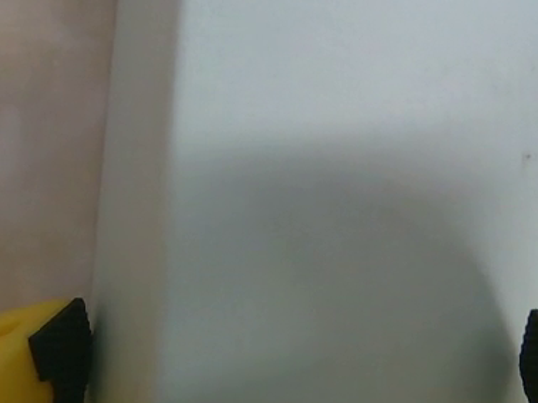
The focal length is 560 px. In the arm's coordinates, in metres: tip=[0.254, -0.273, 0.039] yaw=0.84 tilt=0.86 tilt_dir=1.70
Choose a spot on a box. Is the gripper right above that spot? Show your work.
Box: pixel (356, 69)
Going straight down, the gripper lands at: (308, 334)
Gap right in the image ≈ -0.003 m
Gap up in the image ≈ 0.042 m
Image right, in the arm's axes = (cos(yaw), sin(yaw)) = (cos(0.84), sin(0.84)) = (0.667, 0.745)
Image up, in the arm's axes = (-sin(yaw), cos(yaw)) = (-0.745, 0.667)
Move = gap right · image right + gap up · image up = -0.003 · (0.667, 0.745) + 0.042 · (-0.745, 0.667) = (-0.033, 0.026) m
Target = tip + move = (0.254, -0.273) + (-0.033, 0.026) = (0.221, -0.247) m
Length of the move = √((-0.033)² + 0.026²) = 0.042 m
Lined up (within 0.02 m)? 0.042 ≥ 0.02, so no
